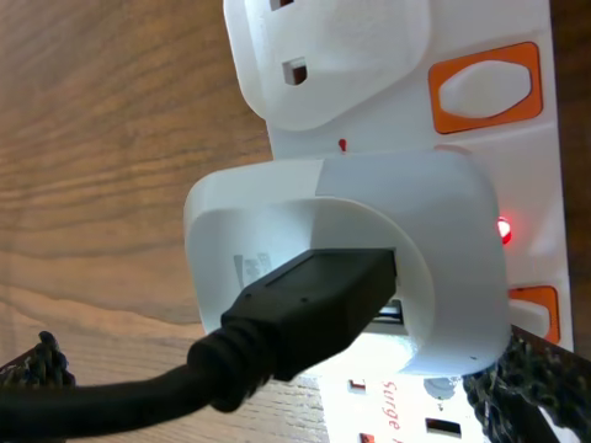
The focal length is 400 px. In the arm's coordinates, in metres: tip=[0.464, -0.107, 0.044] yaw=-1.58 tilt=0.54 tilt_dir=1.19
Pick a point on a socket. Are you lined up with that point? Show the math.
Socket: at (533, 183)
Where the gripper would land: (331, 283)
Offset right in the picture ≈ 0.053 m
Offset up in the picture ≈ 0.042 m
Picture right, in the arm's axes = (cos(yaw), sin(yaw)) = (cos(-1.58), sin(-1.58)) = (-0.009, -1.000)
Picture up, in the arm's axes = (-sin(yaw), cos(yaw)) = (1.000, -0.009)
Move = offset right · picture right + offset up · picture up = 0.053 · (-0.009, -1.000) + 0.042 · (1.000, -0.009) = (0.042, -0.053) m
Target = tip + move = (0.464, -0.107) + (0.042, -0.053) = (0.506, -0.160) m
Length of the move = √(0.042² + (-0.053)²) = 0.068 m
Lined up (within 0.02 m)? 0.068 ≥ 0.02, so no
